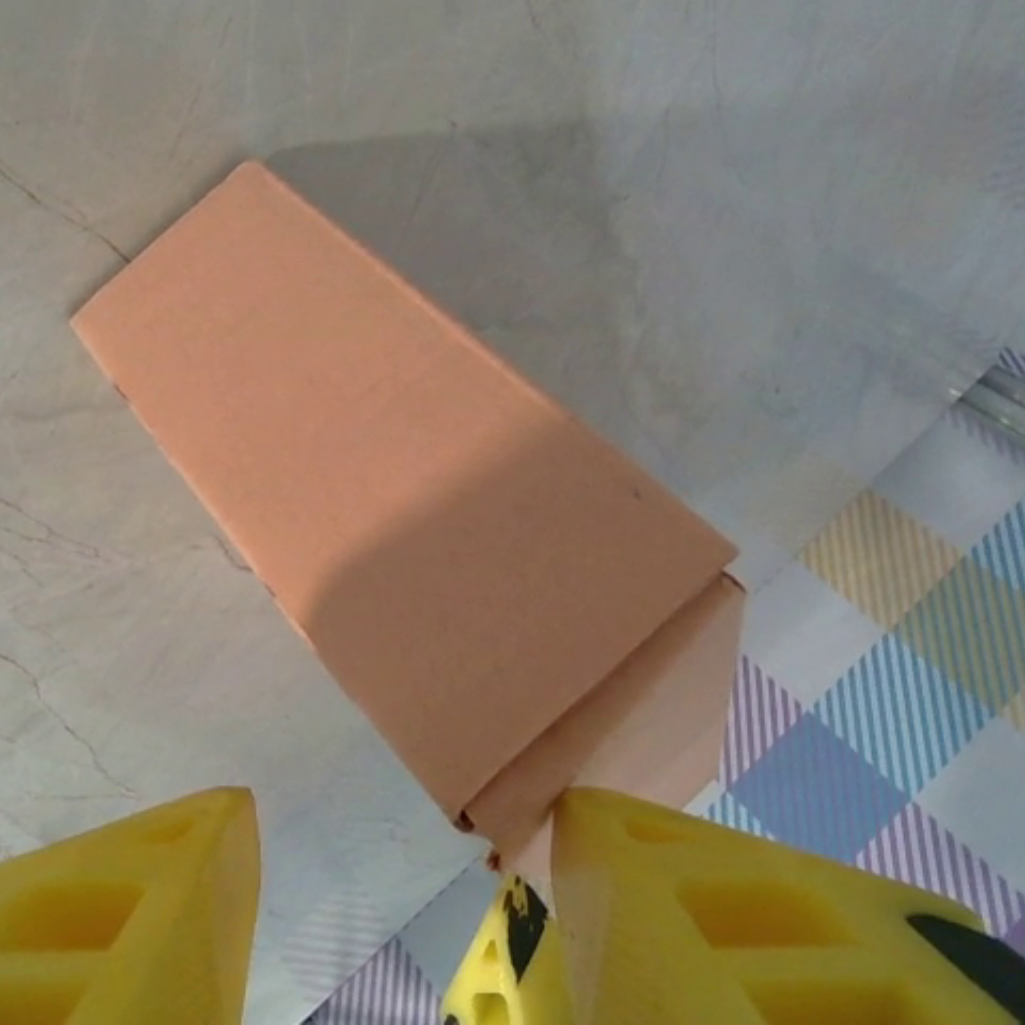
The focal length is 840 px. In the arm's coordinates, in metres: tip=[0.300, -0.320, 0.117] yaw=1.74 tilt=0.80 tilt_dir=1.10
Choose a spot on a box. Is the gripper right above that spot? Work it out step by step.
Box: pixel (391, 513)
Where the gripper would land: (32, 382)
Offset right in the image ≈ 0.020 m
Offset up in the image ≈ 0.016 m, ignoring height (the point only appears below the landing spot because of the viewpoint)
Image right, in the arm's axes = (cos(yaw), sin(yaw)) = (cos(1.74), sin(1.74)) = (-0.168, 0.986)
Image up, in the arm's axes = (-sin(yaw), cos(yaw)) = (-0.986, -0.168)
Move = offset right · image right + offset up · image up = 0.020 · (-0.168, 0.986) + 0.016 · (-0.986, -0.168) = (-0.019, 0.017) m
Target = tip + move = (0.300, -0.320) + (-0.019, 0.017) = (0.281, -0.303) m
Length of the move = √((-0.019)² + 0.017²) = 0.025 m
Lined up (within 0.02 m)? 0.025 ≥ 0.02, so no
